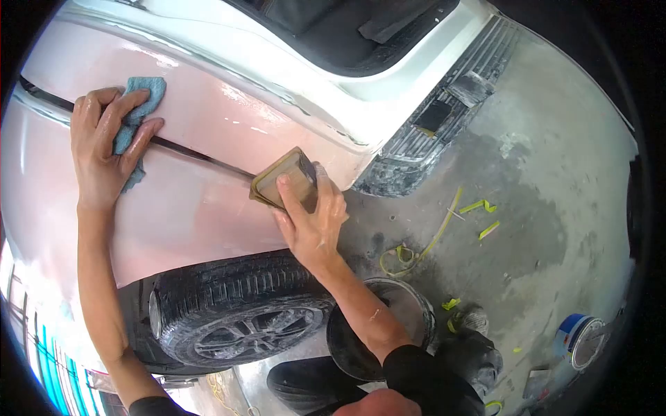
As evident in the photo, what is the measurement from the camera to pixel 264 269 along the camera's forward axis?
52.2 centimetres

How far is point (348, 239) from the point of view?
0.986m

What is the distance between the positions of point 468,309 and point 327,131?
28.72 inches

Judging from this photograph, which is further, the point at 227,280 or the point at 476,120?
the point at 476,120

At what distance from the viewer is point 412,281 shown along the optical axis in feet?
2.421

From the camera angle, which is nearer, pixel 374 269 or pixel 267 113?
pixel 267 113

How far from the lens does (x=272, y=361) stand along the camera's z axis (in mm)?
1039

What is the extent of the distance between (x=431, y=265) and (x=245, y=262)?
655mm

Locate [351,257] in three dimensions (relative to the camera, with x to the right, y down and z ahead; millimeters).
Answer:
(155, 215, 951)

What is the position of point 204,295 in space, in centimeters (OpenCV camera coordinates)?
(-27.0, 20.3, 42.6)

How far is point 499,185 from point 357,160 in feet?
2.139

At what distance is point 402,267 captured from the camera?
0.789 m

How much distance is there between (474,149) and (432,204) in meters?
0.317

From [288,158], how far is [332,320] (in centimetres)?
50.4

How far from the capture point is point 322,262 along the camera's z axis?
1.042 feet

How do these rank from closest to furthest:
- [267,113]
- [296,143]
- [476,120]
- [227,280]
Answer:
[267,113] < [296,143] < [227,280] < [476,120]

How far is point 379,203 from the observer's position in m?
0.954

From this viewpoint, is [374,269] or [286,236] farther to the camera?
[374,269]

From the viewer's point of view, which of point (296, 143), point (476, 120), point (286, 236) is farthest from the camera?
point (476, 120)

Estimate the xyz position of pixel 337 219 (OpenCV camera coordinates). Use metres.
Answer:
(0.030, 0.014, 0.322)

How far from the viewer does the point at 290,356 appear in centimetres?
98.1

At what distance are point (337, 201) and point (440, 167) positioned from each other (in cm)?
74.2

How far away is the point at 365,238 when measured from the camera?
3.094 ft
